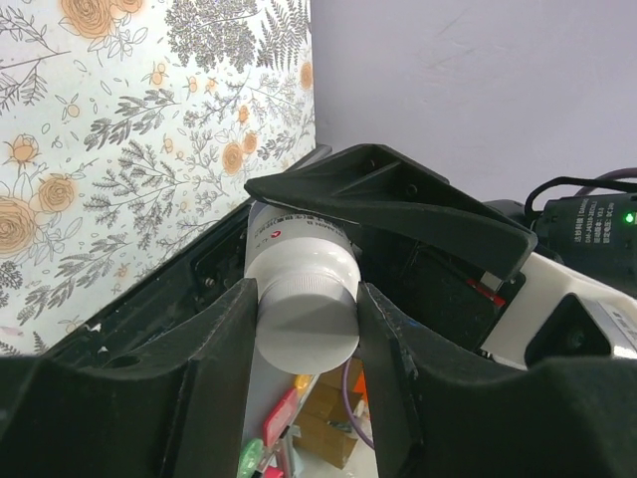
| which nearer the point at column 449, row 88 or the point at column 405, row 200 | the point at column 405, row 200 |
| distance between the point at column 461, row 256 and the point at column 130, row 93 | 307 mm |
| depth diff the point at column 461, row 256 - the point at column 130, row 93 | -165 mm |
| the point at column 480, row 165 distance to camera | 620 mm |
